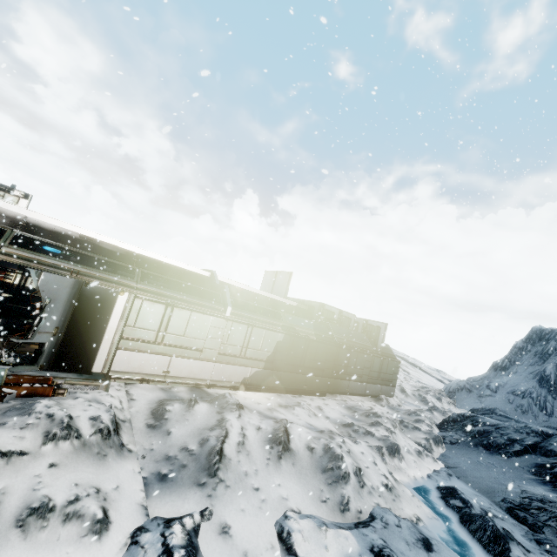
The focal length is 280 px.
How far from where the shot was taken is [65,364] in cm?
843

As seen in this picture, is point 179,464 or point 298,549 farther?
point 179,464

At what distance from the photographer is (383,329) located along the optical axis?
19.2 m

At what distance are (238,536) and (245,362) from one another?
6.86 m

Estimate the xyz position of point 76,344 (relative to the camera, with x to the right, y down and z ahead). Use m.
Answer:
(-6.22, 2.02, 8.56)

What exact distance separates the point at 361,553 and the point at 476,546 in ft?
13.9

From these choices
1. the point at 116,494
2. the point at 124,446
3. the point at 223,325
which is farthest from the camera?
the point at 223,325

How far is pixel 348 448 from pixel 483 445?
10.2 meters

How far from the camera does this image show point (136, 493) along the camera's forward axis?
563cm

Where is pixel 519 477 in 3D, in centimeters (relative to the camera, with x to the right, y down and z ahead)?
(1018, 841, 1178)

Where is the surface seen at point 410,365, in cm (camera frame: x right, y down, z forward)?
(2234, 1467, 4719)

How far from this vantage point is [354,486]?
7.79 metres

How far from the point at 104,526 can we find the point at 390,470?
9232 millimetres

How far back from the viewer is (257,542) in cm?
543

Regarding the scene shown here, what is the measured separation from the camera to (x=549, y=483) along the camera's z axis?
11195mm

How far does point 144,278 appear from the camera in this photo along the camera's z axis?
711 inches

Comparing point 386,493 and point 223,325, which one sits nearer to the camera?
point 386,493

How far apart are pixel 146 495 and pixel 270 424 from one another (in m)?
4.14

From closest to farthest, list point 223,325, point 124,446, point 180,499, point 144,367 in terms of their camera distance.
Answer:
1. point 180,499
2. point 124,446
3. point 144,367
4. point 223,325

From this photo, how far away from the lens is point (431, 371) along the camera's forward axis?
162ft

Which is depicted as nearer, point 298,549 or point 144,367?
point 298,549

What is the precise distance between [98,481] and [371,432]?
383 inches

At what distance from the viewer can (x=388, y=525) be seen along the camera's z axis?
6.84m
